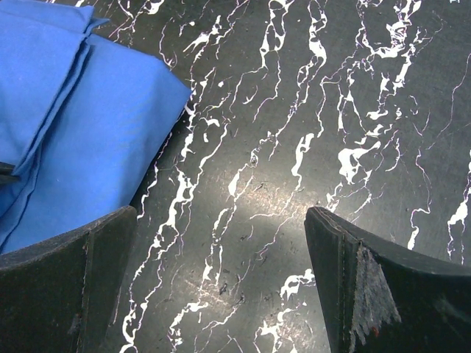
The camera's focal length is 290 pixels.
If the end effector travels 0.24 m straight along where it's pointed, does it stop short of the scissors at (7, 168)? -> no
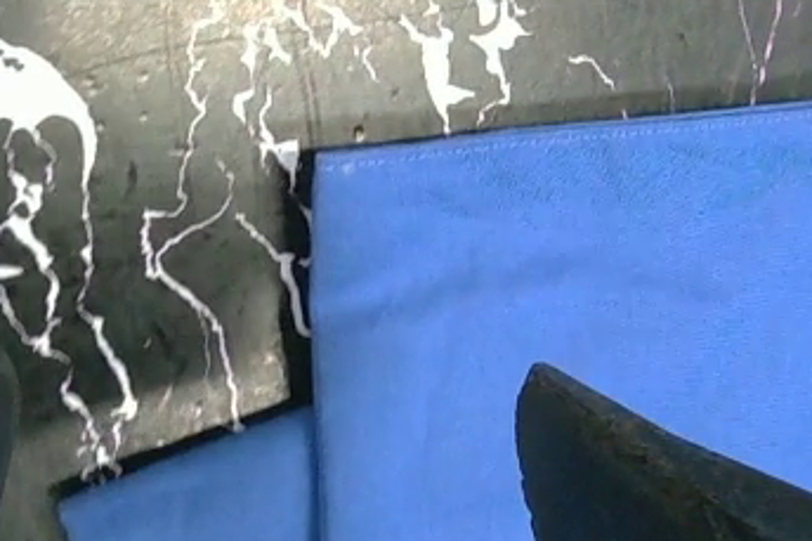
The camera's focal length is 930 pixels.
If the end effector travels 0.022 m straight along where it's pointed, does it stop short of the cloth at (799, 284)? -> yes
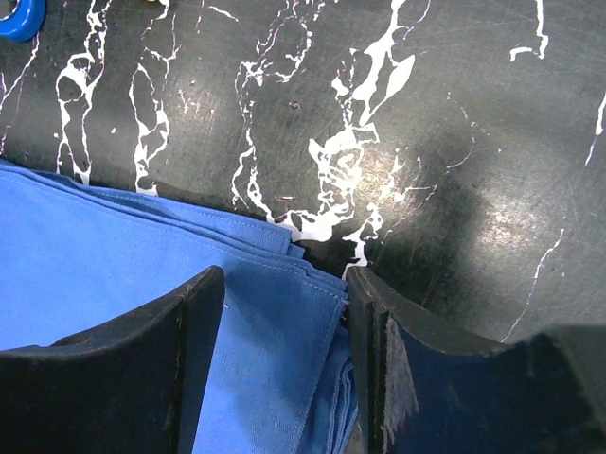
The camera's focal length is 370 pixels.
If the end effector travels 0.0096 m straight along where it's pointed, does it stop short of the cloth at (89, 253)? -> yes
